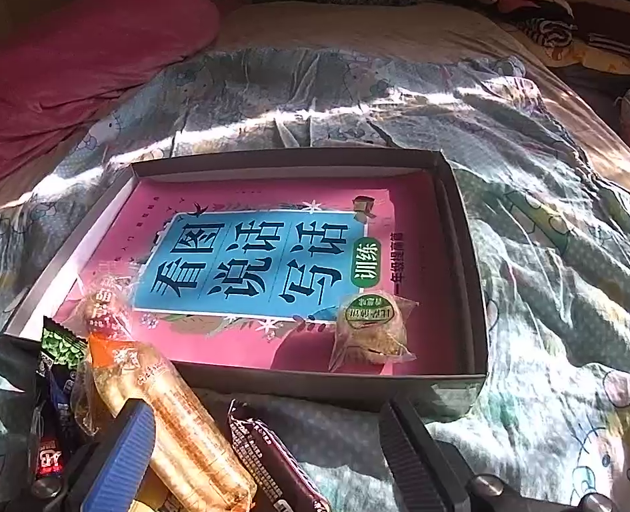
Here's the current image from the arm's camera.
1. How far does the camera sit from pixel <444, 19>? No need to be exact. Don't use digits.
Forty-four inches
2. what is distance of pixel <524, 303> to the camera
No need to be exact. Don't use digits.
Ten inches
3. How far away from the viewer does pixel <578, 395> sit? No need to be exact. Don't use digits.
Eight inches
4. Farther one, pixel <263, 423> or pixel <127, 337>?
Pixel <127, 337>
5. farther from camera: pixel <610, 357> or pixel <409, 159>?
Pixel <409, 159>
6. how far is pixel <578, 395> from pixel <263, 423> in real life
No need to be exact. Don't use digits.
Seven inches
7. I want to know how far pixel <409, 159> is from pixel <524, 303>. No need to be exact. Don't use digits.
Six inches
